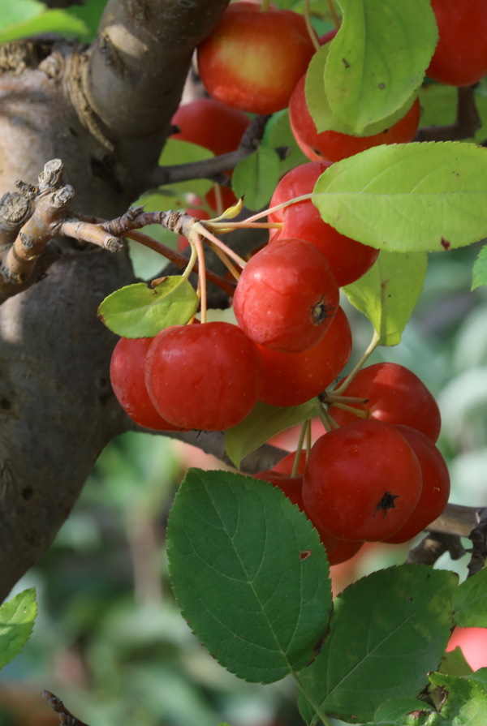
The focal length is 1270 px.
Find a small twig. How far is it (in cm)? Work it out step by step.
Pixel: (211, 163)
Edge pixels: (148, 187), (269, 118)
Span in pixels = √((269 − 148)² + (187 − 118)²) = 139 px
Physical span ≈ 5.2 cm
Depth = focal length × physical span / span in pixels = 1270 × 5.2 / 139 = 47.5 cm
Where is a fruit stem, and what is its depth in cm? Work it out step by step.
Pixel: (178, 259)
Edge pixels: (124, 232), (234, 289)
Span in pixels = √((234 − 124)² + (289 − 232)²) = 124 px
Physical span ≈ 3.3 cm
Depth = focal length × physical span / span in pixels = 1270 × 3.3 / 124 = 33.8 cm
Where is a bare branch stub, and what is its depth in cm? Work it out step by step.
Pixel: (436, 548)
Edge pixels: (407, 556), (461, 543)
Span in pixels = √((461 − 407)² + (556 − 543)²) = 56 px
Physical span ≈ 1.9 cm
Depth = focal length × physical span / span in pixels = 1270 × 1.9 / 56 = 43.1 cm
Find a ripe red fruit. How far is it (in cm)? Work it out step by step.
Pixel: (338, 139)
Edge pixels: (290, 126), (414, 135)
Span in pixels = √((414 − 290)² + (135 − 126)²) = 124 px
Physical span ≈ 3.9 cm
Depth = focal length × physical span / span in pixels = 1270 × 3.9 / 124 = 39.9 cm
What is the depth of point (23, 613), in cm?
33.7
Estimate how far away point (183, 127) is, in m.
0.514
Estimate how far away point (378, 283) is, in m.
0.402
